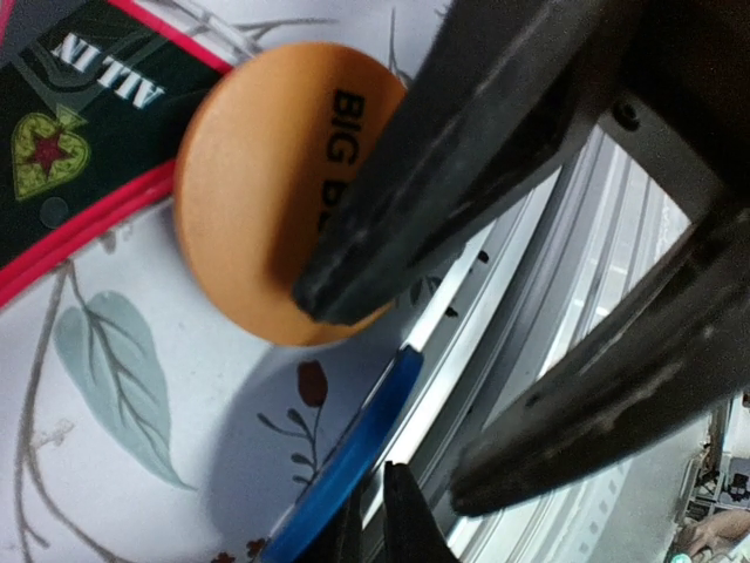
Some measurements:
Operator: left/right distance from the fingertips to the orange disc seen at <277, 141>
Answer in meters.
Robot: 0.013 to the left
